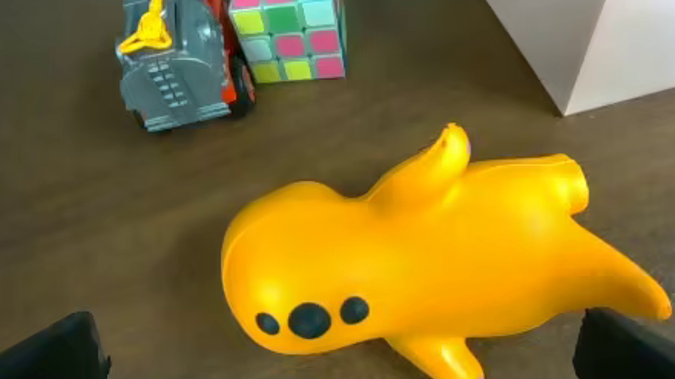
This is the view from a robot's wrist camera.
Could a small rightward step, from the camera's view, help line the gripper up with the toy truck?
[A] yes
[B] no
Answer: [B]
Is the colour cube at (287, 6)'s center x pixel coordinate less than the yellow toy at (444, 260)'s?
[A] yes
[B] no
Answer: [A]
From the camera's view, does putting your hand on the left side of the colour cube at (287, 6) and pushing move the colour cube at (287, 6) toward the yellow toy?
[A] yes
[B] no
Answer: [A]
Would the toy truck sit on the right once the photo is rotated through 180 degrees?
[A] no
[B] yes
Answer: [B]
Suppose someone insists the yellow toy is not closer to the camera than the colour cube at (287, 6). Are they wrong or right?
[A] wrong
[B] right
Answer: [A]
